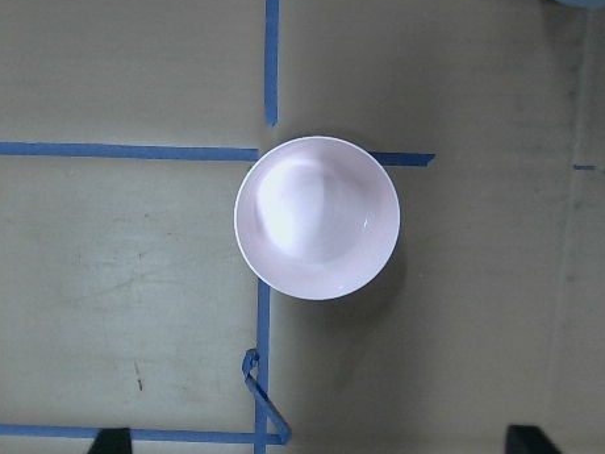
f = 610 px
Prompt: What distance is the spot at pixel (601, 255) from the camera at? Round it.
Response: 49 centimetres

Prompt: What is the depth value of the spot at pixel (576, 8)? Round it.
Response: 46 centimetres

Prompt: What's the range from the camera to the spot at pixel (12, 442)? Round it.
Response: 51 centimetres

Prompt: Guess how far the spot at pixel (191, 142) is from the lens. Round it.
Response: 47 centimetres

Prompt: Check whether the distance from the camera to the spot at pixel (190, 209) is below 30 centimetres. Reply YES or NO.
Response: NO

